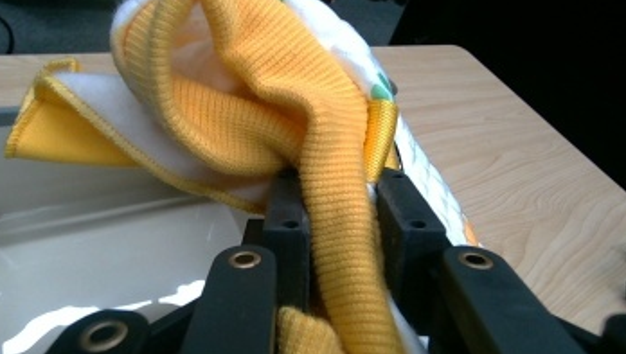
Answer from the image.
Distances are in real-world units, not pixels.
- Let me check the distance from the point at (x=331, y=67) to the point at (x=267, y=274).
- around 55 millimetres
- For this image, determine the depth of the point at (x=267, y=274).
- around 67 millimetres
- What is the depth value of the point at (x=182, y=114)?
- around 94 millimetres
